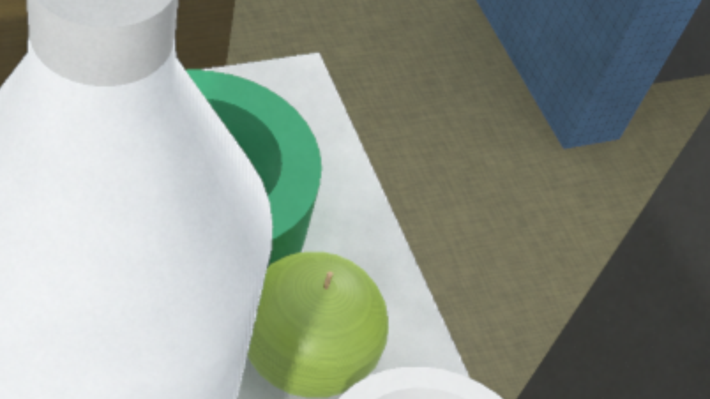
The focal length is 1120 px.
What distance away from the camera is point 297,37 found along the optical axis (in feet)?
5.869

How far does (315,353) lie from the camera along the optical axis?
478mm

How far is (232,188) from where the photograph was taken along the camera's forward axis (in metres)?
0.263

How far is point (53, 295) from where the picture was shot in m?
0.244

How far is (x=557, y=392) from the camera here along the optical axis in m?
1.176

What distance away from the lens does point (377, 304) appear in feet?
1.629
